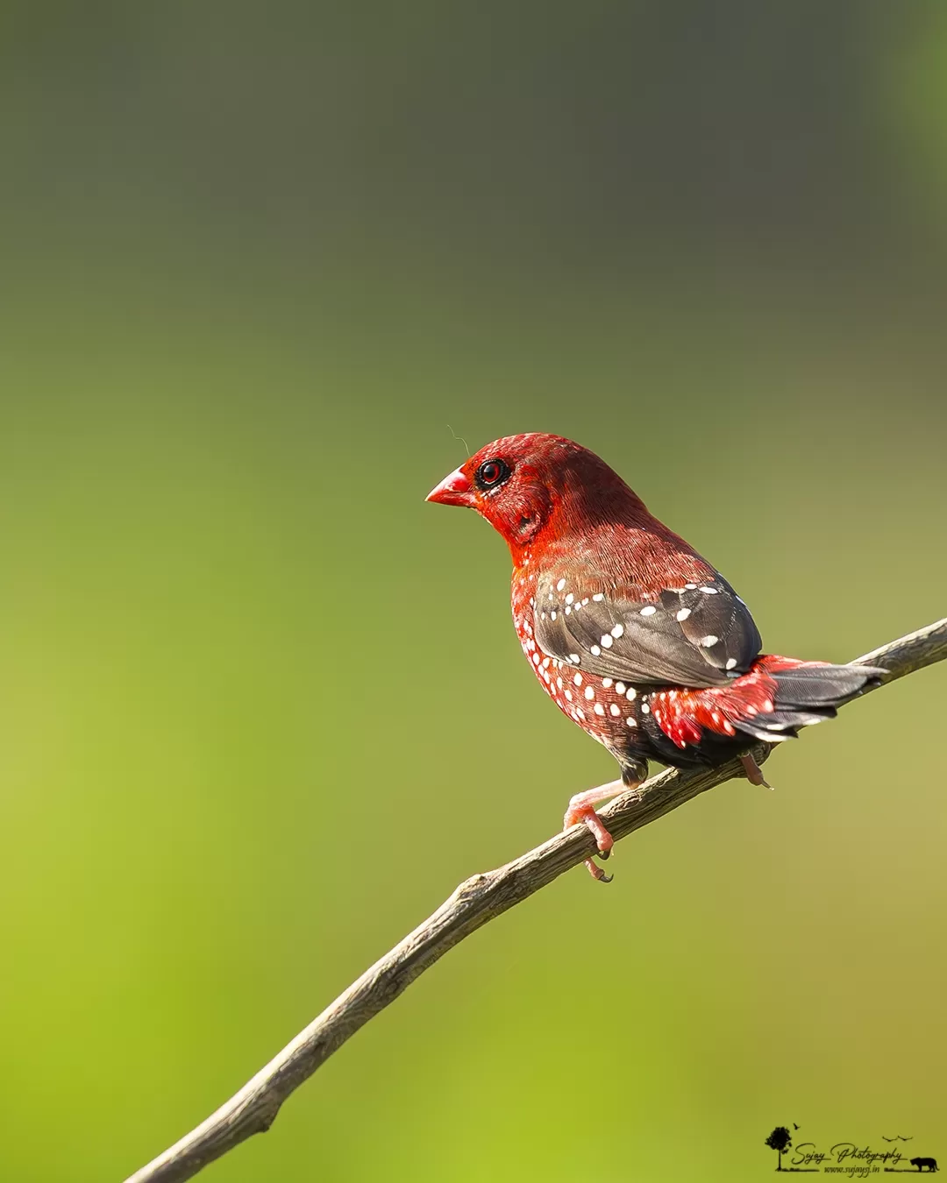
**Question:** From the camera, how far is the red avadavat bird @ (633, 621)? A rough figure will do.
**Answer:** 28 cm

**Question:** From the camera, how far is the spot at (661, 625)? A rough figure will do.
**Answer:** 27 cm

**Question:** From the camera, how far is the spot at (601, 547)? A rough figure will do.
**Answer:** 29 cm

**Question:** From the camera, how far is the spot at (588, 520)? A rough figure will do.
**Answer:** 29 cm

